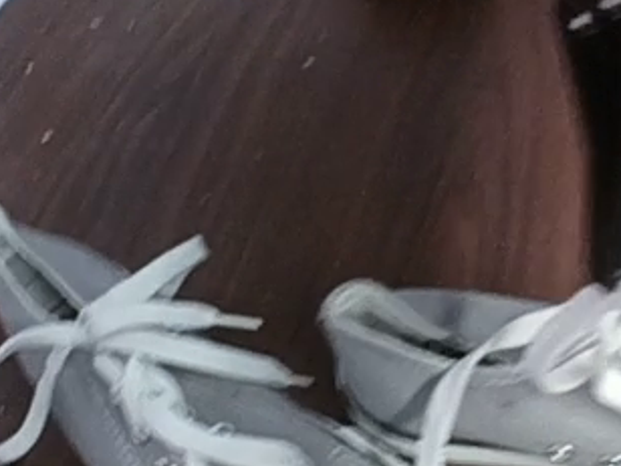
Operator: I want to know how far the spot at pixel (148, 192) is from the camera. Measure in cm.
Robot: 36.0
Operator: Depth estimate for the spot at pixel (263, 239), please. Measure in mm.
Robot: 325
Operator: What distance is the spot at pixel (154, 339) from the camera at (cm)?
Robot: 22.6
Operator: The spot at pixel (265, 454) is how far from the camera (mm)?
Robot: 209
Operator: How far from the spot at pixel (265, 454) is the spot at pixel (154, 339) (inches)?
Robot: 2.1
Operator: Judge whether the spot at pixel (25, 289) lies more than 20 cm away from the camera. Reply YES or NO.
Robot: YES.
